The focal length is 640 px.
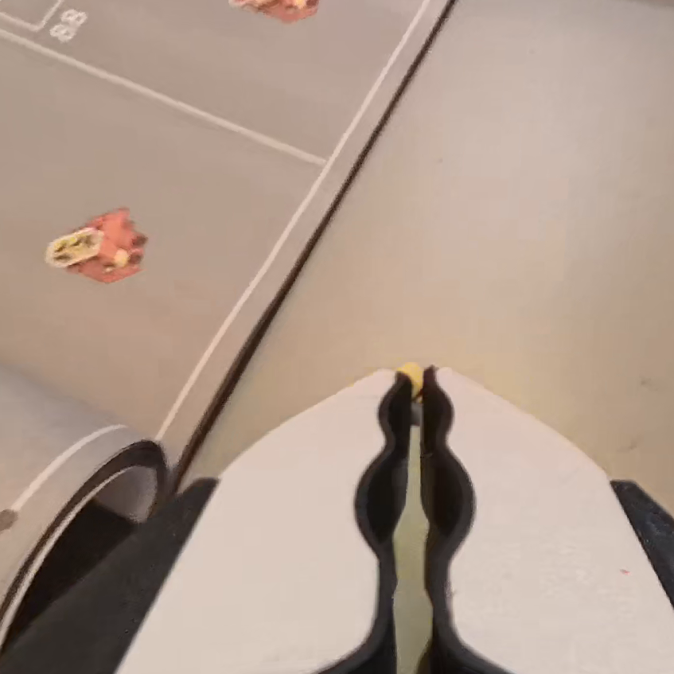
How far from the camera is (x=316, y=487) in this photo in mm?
92

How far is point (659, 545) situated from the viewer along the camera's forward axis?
75mm

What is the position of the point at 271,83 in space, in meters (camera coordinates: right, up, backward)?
(-0.016, 0.068, -0.197)

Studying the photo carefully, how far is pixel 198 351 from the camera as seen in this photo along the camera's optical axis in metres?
0.162

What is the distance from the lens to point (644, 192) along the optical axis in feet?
0.557

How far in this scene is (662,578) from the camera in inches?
2.77

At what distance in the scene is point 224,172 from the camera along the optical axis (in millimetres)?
186

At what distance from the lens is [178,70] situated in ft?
0.665

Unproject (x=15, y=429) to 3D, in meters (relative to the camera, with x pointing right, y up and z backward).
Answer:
(-0.060, -0.019, -0.130)

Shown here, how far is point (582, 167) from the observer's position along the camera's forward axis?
17.5cm

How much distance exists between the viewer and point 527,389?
15.3 centimetres
